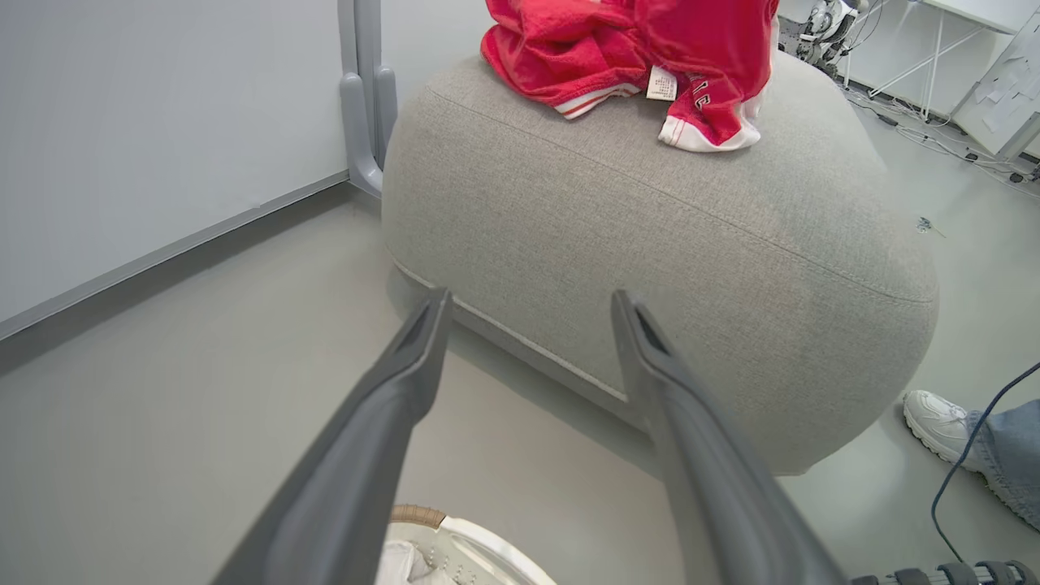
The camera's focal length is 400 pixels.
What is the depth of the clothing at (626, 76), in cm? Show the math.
Actual size ≈ 23.7 cm
Endpoints: (497, 76), (769, 76)
Apparent size = 769 - 497 = 272 px
Distance = focal length * actual size / apparent size = 400 * 23.7 / 272 = 34.9 cm
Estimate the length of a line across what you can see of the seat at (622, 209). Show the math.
Actual size ≈ 51.1 cm
Endpoints: (393, 131), (937, 317)
Apparent size = sqrt((937 - 393)^2 + (317 - 131)^2) = 575 px
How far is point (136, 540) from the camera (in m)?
0.329
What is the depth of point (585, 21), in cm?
33.4
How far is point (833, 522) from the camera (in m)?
0.487
